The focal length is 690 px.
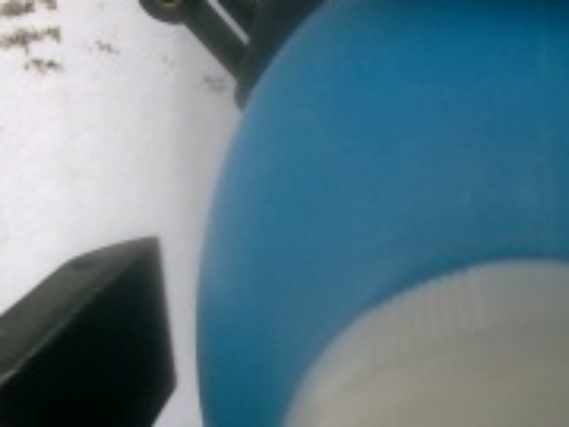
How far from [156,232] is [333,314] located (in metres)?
0.226

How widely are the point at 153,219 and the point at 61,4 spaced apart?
0.089 metres

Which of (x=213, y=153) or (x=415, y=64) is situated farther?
(x=213, y=153)

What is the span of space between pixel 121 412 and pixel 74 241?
8.71 inches

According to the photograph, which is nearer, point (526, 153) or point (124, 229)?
point (526, 153)

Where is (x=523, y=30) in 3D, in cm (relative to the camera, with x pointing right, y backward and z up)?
(2.8, -8.0, 2.2)

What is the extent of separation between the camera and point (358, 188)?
8.0cm

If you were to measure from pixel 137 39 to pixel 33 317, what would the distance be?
8.30 inches

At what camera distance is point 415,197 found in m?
0.079

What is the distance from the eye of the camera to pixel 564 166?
75 mm

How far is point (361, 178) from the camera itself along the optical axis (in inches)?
3.16

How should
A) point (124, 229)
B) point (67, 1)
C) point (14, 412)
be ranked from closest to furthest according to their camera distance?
point (14, 412) → point (67, 1) → point (124, 229)

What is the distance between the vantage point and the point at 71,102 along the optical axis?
29.0cm

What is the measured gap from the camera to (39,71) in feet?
0.948

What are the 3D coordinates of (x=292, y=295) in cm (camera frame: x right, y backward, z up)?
(0.1, -8.4, -1.0)

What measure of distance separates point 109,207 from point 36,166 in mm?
33

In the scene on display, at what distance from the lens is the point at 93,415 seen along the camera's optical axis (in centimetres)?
8.8

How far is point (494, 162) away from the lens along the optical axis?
0.077 metres

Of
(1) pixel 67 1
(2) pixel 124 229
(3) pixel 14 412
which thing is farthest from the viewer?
(2) pixel 124 229

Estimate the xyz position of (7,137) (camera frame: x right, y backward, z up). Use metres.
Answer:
(-0.110, -0.299, 0.030)

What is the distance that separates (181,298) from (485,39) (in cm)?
24.2

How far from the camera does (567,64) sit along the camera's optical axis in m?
0.078
